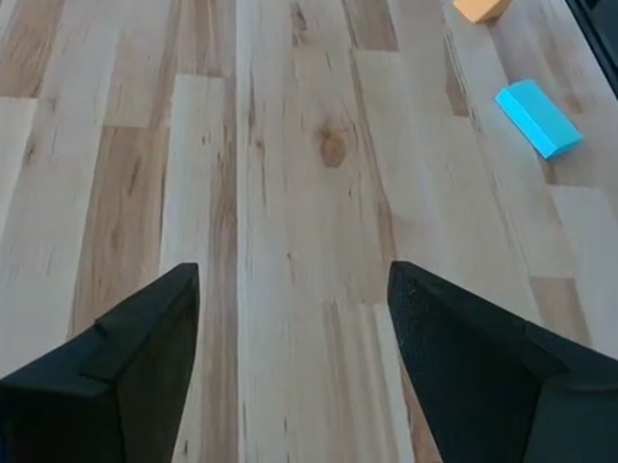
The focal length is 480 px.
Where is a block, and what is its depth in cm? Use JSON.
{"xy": [532, 111], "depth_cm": 34.9}
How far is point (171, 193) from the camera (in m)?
0.291
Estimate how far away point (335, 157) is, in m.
0.321
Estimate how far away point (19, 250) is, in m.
0.260
